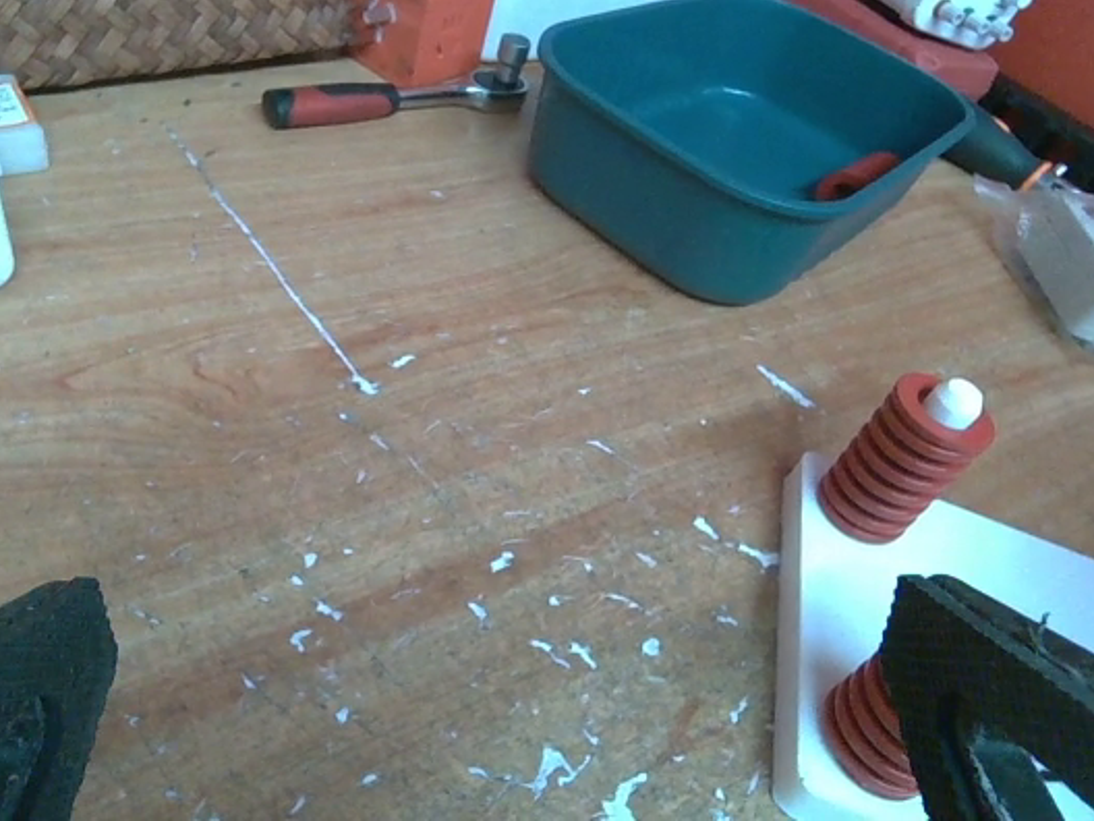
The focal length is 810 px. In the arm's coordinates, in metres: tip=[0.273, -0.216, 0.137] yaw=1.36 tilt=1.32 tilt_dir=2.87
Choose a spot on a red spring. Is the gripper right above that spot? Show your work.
Red spring: at (902, 459)
Spot straight below the gripper: below the picture
Error right in the picture ≈ 0.139 m
Error up in the picture ≈ 0.109 m
Picture right, in the arm's axes = (cos(yaw), sin(yaw)) = (cos(1.36), sin(1.36)) = (0.209, 0.978)
Picture up, in the arm's axes = (-sin(yaw), cos(yaw)) = (-0.978, 0.209)
Move = error right × picture right + error up × picture up = 0.139 × (0.209, 0.978) + 0.109 × (-0.978, 0.209) = (-0.078, 0.159) m
New position = tip + move = (0.273, -0.216) + (-0.078, 0.159) = (0.195, -0.057) m
Distance to move = √((-0.078)² + 0.159²) = 0.177 m
Lined up (within 0.02 m)? 0.177 ≥ 0.02, so no
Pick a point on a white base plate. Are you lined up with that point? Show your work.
White base plate: at (838, 581)
Spot straight below the gripper: below the picture
Error right in the picture ≈ 0.132 m
Error up in the picture ≈ 0.089 m
Picture right, in the arm's axes = (cos(yaw), sin(yaw)) = (cos(1.36), sin(1.36)) = (0.209, 0.978)
Picture up, in the arm's axes = (-sin(yaw), cos(yaw)) = (-0.978, 0.209)
Move = error right × picture right + error up × picture up = 0.132 × (0.209, 0.978) + 0.089 × (-0.978, 0.209) = (-0.059, 0.148) m
New position = tip + move = (0.273, -0.216) + (-0.059, 0.148) = (0.214, -0.068) m
Distance to move = √((-0.059)² + 0.148²) = 0.159 m
Lined up (within 0.02 m)? 0.159 ≥ 0.02, so no
